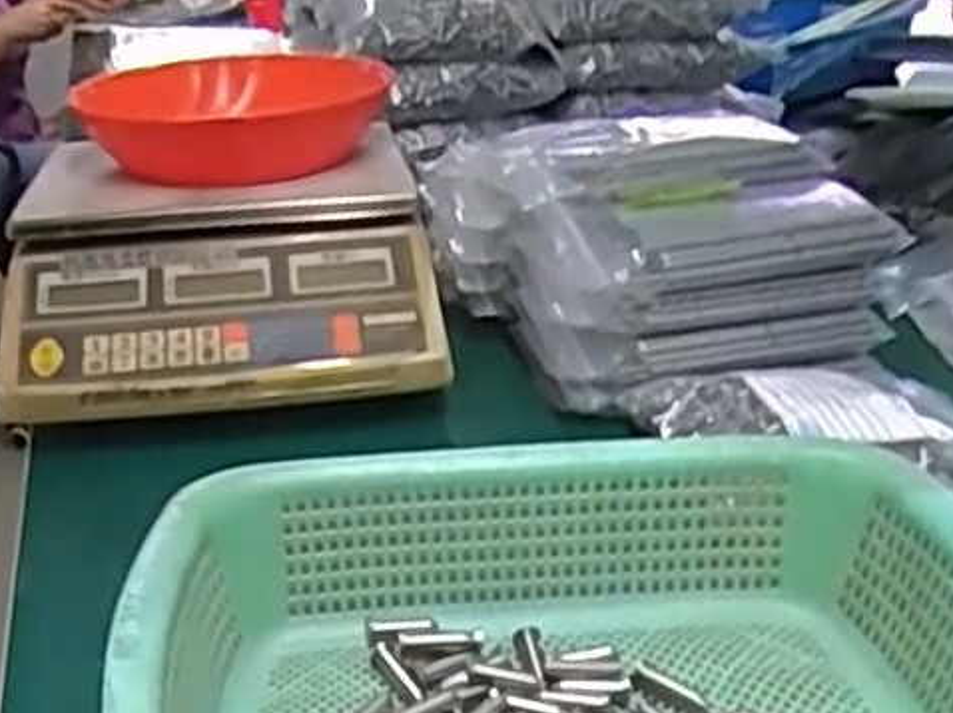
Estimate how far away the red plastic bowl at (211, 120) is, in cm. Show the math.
Endpoints: (69, 107), (393, 83)
Physical span ~ 22.4 cm
Span in the image = sqrt((393 - 69)**2 + (107 - 83)**2) = 325 px
Focal length ~ 1200 px
Distance from the camera = focal length * physical span / span in the image = 1200 * 22.4 / 325 = 82.7 cm
